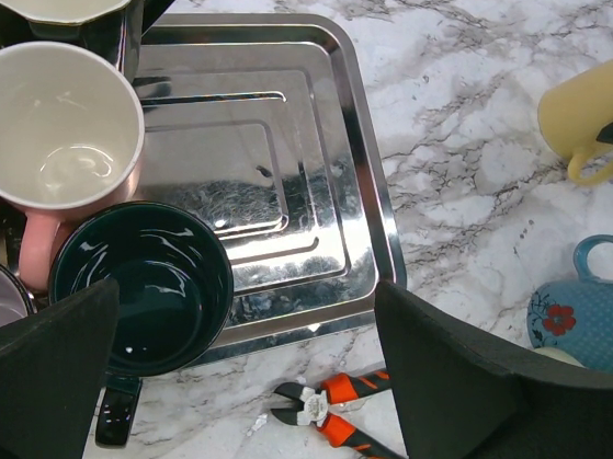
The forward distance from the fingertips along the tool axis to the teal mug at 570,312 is 9.3 cm.
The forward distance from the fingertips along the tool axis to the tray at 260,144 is 19.1 cm.
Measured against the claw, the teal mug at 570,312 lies right.
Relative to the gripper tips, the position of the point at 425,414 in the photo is lower.
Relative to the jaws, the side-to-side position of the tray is 0.3 cm to the right.
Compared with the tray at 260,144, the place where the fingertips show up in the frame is lower.
